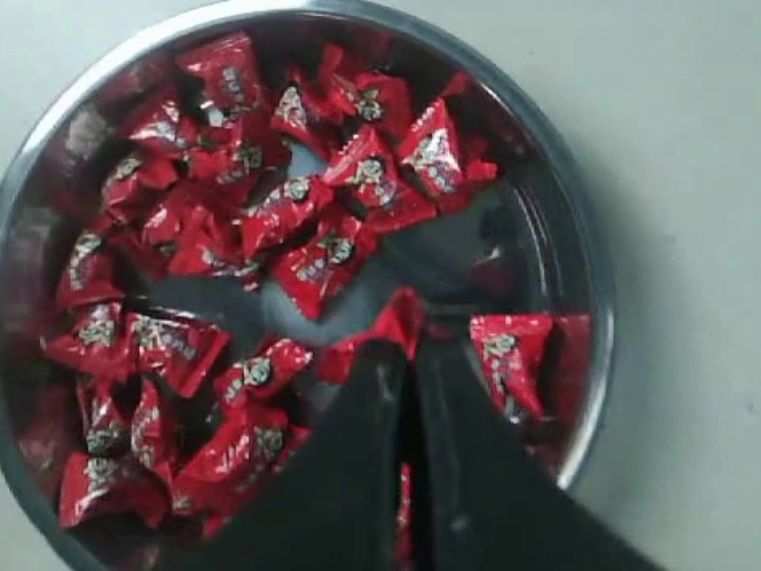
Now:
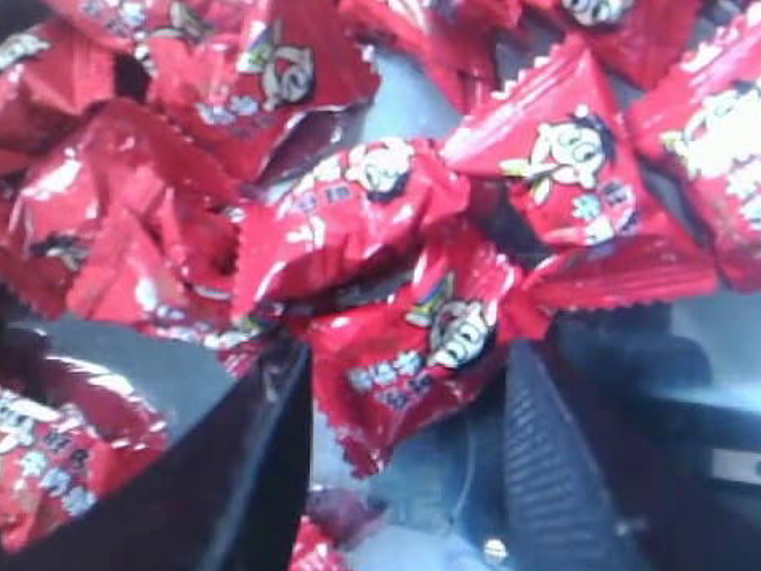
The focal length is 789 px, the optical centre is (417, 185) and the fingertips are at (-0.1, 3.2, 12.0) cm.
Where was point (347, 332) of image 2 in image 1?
[294, 257]
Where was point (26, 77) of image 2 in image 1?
[139, 176]
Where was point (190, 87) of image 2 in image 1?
[212, 170]
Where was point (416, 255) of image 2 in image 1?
[317, 222]
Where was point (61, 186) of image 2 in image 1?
[161, 220]
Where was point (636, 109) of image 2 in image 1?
[397, 150]
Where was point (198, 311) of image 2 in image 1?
[230, 260]
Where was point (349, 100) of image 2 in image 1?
[279, 163]
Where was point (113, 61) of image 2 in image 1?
[172, 163]
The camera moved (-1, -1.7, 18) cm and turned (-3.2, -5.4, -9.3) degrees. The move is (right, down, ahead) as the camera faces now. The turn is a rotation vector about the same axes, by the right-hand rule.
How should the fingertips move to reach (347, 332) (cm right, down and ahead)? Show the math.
In image 1: (294, 257)
Lens distortion: small
With the camera's turn undone = (294, 257) rotated by (3.2, 5.4, 9.3) degrees = (363, 198)
Disparity in y = 198 - 332 = -134 px
Pixels from centre = 198 - 185 = 13 px
Depth = (focal length * move down - pixels from centre * move ahead) / disparity = (789 * (-1.7) - 13 * 18) / (-134) = (-1341.3 - 234) / (-134) = -1575.3 / (-134) = 11.8 cm
Right of the camera = (x - centre x) * depth / focal length = (347 - 417) * 11.8 / 789 = -1.0 cm
Down from the camera = (y - centre y) * depth / focal length = (332 - 185) * 11.8 / 789 = 2.2 cm
From the fingertips = (right, down, depth) - fingertips = (-1.0, 2.2, 11.8) - (-0.1, 3.2, 12.0) = (-0.9, -1.0, -0.2) cm
Is that point where the fingertips would close? maybe
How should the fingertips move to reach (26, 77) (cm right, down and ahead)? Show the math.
In image 1: (139, 176)
Lens distortion: small
With the camera's turn undone = (139, 176) rotated by (3.2, 5.4, 9.3) degrees = (227, 95)
Disparity in x = 227 - 26 = 201 px
Pixels from centre = 227 - 417 = -190 px
Depth = (focal length * move right - pixels from centre * move ahead) / disparity = (789 * (-1) - (-190) * 18) / 201 = (-789 - (-3420)) / 201 = 2631 / 201 = 13.1 cm
Right of the camera = (x - centre x) * depth / focal length = (26 - 417) * 13.1 / 789 = -6.5 cm
Down from the camera = (y - centre y) * depth / focal length = (77 - 185) * 13.1 / 789 = -1.8 cm
From the fingertips = (right, down, depth) - fingertips = (-6.5, -1.8, 13.1) - (-0.1, 3.2, 12.0) = (-6.4, -5.0, 1.1) cm
Is that point where the fingertips would close? no
